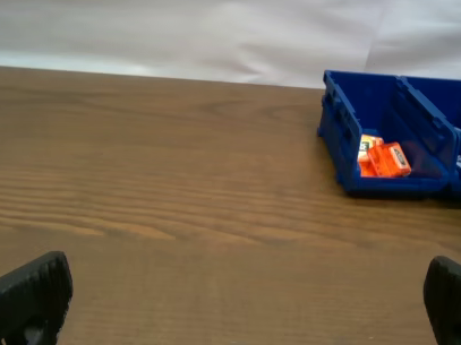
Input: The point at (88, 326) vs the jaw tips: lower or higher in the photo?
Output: lower
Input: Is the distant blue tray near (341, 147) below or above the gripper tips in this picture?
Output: above
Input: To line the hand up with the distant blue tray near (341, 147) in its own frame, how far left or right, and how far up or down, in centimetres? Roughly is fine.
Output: 9 centimeters right; 11 centimeters down
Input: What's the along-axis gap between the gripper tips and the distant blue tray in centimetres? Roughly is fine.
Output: 29 centimeters
